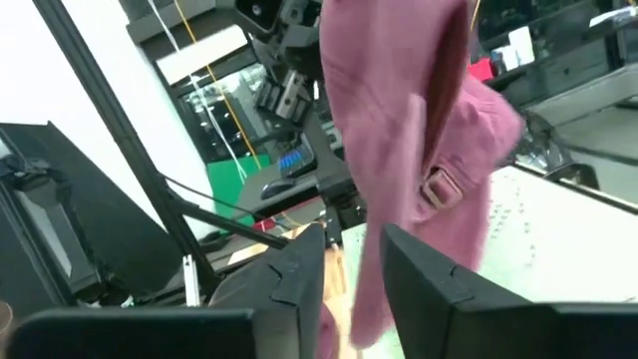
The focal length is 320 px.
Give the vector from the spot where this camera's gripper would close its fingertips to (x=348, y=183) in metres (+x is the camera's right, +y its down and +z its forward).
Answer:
(0.038, -0.009, 0.576)

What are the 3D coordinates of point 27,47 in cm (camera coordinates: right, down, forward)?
(-233.4, -103.2, 250.9)

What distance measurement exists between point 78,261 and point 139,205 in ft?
9.299

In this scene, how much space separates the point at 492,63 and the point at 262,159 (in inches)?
94.65

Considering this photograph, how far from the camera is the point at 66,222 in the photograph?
0.758m

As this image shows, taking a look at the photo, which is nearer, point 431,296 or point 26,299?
point 431,296

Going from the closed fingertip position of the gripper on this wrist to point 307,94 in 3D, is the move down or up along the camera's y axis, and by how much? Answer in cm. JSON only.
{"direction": "up", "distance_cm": 10.1}

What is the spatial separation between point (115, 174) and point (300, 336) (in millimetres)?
3546

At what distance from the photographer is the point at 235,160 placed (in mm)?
3581

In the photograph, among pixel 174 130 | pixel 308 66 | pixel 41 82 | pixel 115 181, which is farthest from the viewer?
pixel 174 130

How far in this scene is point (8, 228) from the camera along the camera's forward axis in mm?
2199

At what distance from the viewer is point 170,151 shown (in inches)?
132.35

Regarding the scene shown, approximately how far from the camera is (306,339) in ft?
0.225

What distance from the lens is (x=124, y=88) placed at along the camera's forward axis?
301.2 centimetres

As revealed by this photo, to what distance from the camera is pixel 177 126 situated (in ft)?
11.306

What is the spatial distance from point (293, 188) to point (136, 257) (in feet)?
8.231

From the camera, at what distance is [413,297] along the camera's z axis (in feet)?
0.248

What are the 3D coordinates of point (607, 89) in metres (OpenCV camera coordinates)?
(2.732, -0.873, 3.104)

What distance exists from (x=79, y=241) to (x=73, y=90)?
8.733ft

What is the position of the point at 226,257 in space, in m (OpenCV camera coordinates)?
(-0.269, 0.214, 0.880)

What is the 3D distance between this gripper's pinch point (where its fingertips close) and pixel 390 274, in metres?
0.021

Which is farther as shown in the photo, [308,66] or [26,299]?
[26,299]

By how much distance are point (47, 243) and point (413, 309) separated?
3.087 m

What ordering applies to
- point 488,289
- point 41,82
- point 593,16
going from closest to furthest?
1. point 488,289
2. point 593,16
3. point 41,82

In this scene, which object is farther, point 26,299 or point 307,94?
point 26,299

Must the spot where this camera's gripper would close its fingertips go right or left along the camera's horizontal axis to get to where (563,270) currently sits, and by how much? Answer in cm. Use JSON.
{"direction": "right", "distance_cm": 17.2}

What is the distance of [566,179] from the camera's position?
56.7 centimetres
